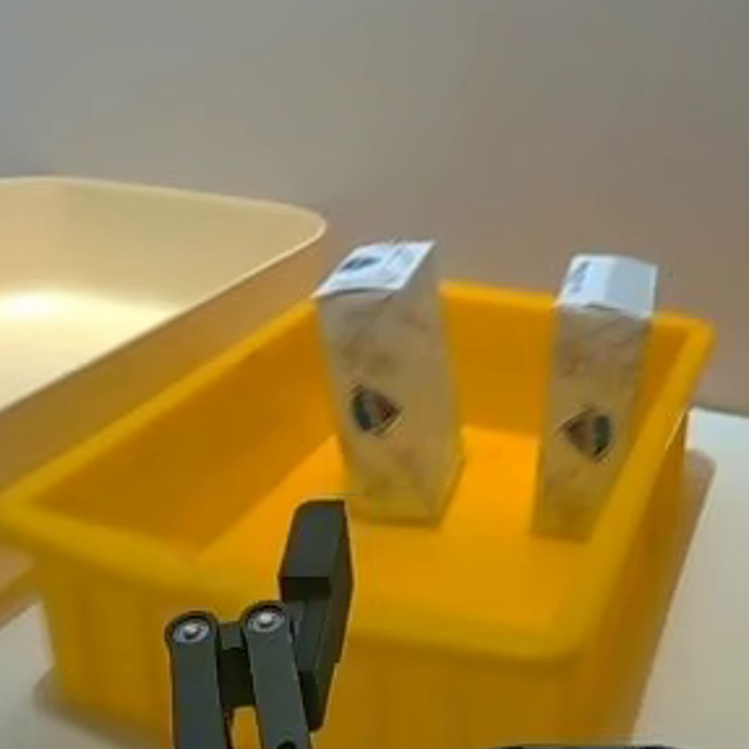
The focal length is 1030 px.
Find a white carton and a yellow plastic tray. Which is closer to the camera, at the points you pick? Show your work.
White carton: at (377, 304), depth ≈ 37.6 cm
Yellow plastic tray: at (499, 635), depth ≈ 24.6 cm
Comparison: 24.6 < 37.6
Answer: yellow plastic tray
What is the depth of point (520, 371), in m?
0.476
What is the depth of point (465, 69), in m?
0.516
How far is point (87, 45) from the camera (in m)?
0.591
